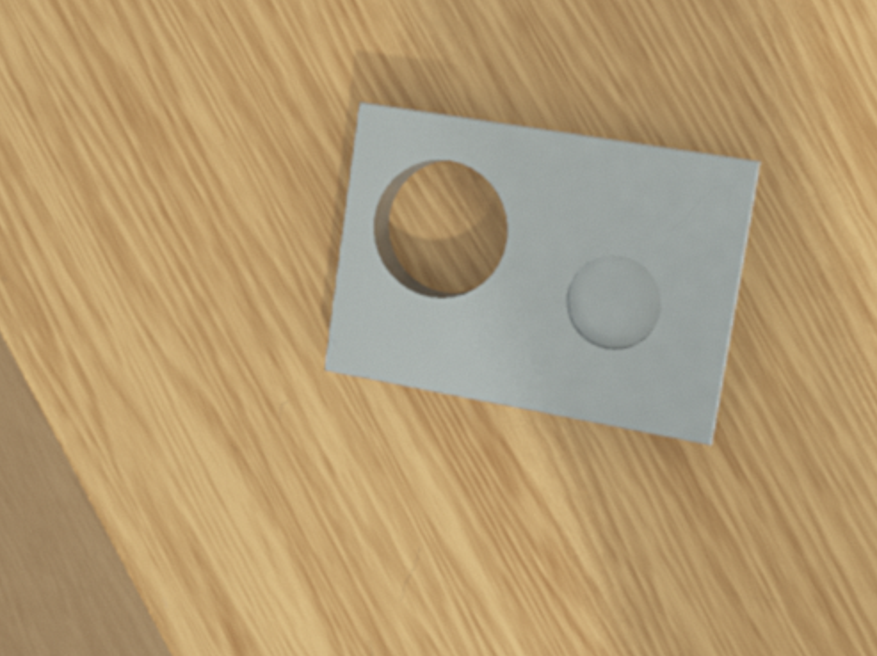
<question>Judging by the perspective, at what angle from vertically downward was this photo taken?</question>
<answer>17°.</answer>
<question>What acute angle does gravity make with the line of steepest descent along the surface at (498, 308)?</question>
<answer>90°.</answer>
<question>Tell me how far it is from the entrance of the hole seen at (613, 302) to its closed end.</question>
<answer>0.3 cm.</answer>
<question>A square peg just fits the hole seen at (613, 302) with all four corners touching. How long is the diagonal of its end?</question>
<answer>2.4 cm.</answer>
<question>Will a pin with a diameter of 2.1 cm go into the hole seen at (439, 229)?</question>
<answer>Yes.</answer>
